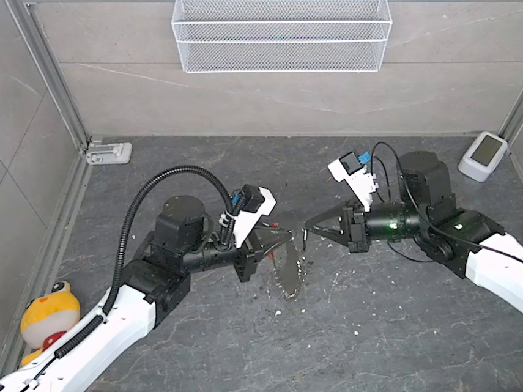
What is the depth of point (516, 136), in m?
1.246
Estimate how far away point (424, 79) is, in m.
1.132
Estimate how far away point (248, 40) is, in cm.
90.5
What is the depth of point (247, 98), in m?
1.180
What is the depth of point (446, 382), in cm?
83.1
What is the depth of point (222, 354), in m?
0.860
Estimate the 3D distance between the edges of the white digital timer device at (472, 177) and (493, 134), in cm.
14.7
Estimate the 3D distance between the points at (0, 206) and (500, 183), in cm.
115.9
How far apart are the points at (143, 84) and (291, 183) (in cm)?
45.2
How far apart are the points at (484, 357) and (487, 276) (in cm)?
40.7
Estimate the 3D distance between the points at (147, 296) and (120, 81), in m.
0.722
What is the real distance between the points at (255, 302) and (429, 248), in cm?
44.4
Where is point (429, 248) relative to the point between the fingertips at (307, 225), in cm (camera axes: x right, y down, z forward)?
15.6, 1.6, -12.5
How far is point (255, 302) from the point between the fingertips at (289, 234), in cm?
26.1
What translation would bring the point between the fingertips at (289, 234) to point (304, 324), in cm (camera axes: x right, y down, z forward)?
3.7, 20.3, 16.1
